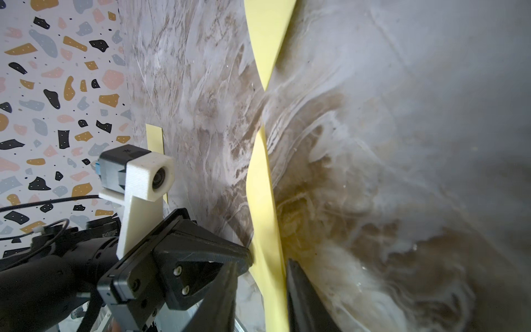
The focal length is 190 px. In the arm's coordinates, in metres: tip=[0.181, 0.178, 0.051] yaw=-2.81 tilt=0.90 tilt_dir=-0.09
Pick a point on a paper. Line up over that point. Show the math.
Paper: pixel (268, 14)
Spot straight below the gripper: (310, 242)
Gap right in the picture ≈ -0.022 m
Gap up in the picture ≈ 0.128 m
Picture right, in the arm's axes = (cos(yaw), sin(yaw)) = (cos(-2.81), sin(-2.81)) = (-0.946, -0.326)
Picture up, in the arm's axes = (-sin(yaw), cos(yaw)) = (0.326, -0.946)
Move = gap right × picture right + gap up × picture up = -0.022 × (-0.946, -0.326) + 0.128 × (0.326, -0.946) = (0.063, -0.114) m
New position = tip + move = (0.181, 0.178) + (0.063, -0.114) = (0.244, 0.064) m
Length of the move = √(0.063² + (-0.114)²) = 0.130 m
Already lined up (within 0.02 m)? 0.130 ≥ 0.02, so no
